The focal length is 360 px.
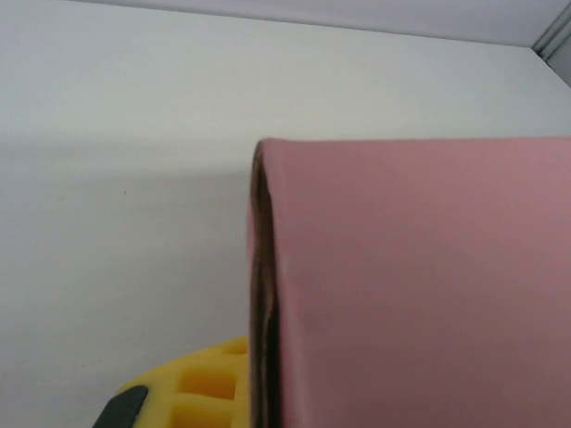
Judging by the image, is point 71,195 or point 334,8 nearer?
point 71,195

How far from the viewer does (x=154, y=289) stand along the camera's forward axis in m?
0.23

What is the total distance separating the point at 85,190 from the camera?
0.850ft

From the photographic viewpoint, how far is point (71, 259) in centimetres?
22.8

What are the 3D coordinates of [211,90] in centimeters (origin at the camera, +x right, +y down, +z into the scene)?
(-7.2, -12.1, 35.6)

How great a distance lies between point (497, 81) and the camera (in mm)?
520

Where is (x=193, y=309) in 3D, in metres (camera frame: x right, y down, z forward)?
(-0.059, 0.061, 0.230)

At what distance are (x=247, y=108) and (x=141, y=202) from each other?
145 millimetres

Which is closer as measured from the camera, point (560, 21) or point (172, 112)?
point (172, 112)

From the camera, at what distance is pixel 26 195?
0.24 meters

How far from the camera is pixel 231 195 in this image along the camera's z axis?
290mm

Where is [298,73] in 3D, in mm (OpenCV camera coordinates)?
(14, -157, 407)

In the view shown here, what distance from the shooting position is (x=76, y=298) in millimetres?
216

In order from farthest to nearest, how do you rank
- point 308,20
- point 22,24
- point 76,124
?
point 308,20
point 22,24
point 76,124

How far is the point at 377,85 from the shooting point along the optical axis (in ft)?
1.43

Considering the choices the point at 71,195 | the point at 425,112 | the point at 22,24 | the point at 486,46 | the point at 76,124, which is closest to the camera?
the point at 71,195

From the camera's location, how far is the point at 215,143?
0.32 meters

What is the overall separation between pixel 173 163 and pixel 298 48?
0.786 feet

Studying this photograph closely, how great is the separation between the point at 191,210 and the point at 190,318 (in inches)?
3.24

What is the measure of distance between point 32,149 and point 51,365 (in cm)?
16.2

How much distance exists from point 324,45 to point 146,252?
348mm

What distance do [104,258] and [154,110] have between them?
14.8 cm

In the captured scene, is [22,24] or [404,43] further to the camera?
[404,43]
